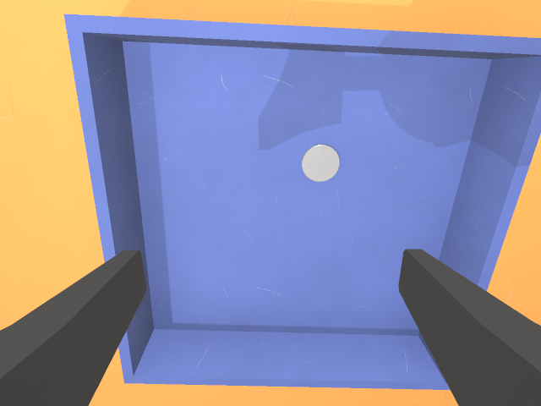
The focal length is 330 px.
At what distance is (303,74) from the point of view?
188 mm

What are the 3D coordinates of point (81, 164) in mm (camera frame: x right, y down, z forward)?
(-120, -24, 209)

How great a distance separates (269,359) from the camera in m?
0.23

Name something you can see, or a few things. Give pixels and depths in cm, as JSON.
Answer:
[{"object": "tray", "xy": [274, 232], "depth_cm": 22.5}, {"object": "coin", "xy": [320, 162], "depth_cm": 20.6}]

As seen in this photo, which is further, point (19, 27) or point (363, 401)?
point (363, 401)

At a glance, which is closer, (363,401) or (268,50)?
(268,50)

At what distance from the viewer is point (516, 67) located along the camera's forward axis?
0.553 ft

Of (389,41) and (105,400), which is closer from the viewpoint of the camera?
(389,41)

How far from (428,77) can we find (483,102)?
36 mm

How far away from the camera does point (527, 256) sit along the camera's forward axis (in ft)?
0.78

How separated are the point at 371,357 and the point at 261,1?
0.793ft

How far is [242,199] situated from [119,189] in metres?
0.07

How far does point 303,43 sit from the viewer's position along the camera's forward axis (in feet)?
0.48

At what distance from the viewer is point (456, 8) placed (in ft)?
0.59

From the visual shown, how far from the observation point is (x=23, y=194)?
216 millimetres

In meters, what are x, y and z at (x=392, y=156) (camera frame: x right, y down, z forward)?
(0.077, -0.029, 0.207)

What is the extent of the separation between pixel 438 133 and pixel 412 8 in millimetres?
72

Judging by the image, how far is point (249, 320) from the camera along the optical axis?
9.96 inches
